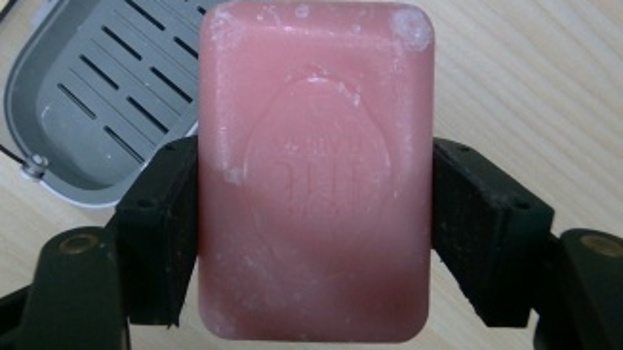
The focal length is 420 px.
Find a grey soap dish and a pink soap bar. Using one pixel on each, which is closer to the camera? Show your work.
Grey soap dish: at (80, 78), depth ~ 18.7 cm
Pink soap bar: at (317, 118), depth ~ 8.5 cm
Compare the depths: 8.5 < 18.7
Closer: pink soap bar
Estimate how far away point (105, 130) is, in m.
0.182
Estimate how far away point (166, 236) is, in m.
0.070
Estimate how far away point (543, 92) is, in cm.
22.1
